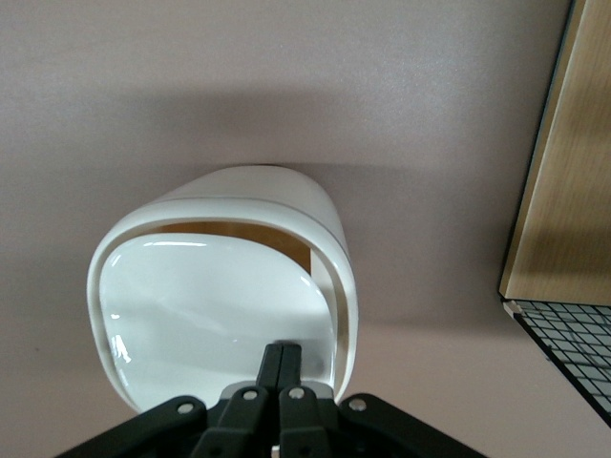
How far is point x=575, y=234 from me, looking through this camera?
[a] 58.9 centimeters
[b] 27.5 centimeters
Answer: [b]
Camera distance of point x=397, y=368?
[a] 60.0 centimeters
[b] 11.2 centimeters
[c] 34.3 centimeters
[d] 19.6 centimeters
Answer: [c]
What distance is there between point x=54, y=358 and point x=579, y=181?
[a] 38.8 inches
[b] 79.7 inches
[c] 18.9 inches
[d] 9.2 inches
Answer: [c]
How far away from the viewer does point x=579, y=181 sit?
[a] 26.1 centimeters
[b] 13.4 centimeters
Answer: [a]
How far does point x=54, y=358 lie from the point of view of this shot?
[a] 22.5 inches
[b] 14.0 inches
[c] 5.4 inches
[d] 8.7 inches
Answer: [b]
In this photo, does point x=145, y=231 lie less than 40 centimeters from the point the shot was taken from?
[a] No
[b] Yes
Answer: [b]
